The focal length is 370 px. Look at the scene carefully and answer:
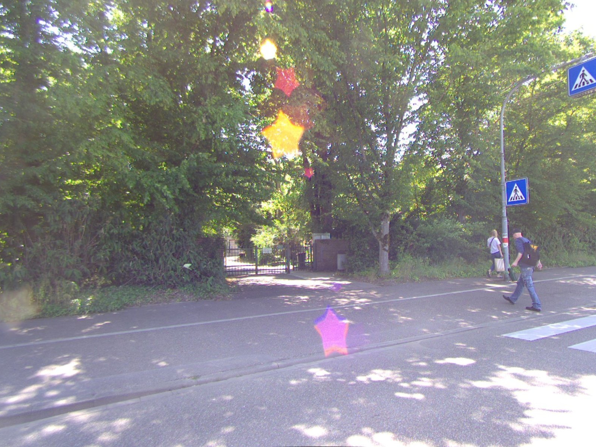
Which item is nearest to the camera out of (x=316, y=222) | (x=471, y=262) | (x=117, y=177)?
(x=117, y=177)

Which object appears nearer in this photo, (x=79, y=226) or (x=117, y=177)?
(x=79, y=226)

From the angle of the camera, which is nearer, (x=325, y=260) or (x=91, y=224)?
(x=91, y=224)

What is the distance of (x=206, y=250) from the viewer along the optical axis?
1218 centimetres

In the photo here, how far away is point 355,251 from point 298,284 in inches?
143

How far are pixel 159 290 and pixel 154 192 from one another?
2245mm

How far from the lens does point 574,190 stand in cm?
1944

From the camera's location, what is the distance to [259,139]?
10.4 meters

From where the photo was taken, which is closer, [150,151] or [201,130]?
[201,130]

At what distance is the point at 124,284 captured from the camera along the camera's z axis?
9.15 meters

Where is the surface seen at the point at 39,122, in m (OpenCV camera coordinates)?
(-5.92, -2.23, 8.85)

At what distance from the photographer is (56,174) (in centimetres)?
903

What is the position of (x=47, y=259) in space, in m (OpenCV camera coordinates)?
(-5.58, 0.78, 8.57)

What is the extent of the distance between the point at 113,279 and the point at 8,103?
4.61 meters

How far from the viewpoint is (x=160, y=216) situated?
30.8 ft

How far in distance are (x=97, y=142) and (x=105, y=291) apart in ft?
9.62

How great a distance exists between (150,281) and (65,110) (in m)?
4.09

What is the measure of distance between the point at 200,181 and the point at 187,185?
2.74ft

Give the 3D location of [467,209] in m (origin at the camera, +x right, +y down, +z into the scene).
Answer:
(7.44, -0.59, 15.67)

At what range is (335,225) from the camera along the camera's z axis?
66.8 ft

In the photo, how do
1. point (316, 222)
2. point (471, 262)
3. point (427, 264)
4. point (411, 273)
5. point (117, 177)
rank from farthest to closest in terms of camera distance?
point (316, 222) > point (471, 262) > point (427, 264) > point (411, 273) > point (117, 177)

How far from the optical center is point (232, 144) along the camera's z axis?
8.83m

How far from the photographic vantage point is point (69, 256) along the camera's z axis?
28.3 ft
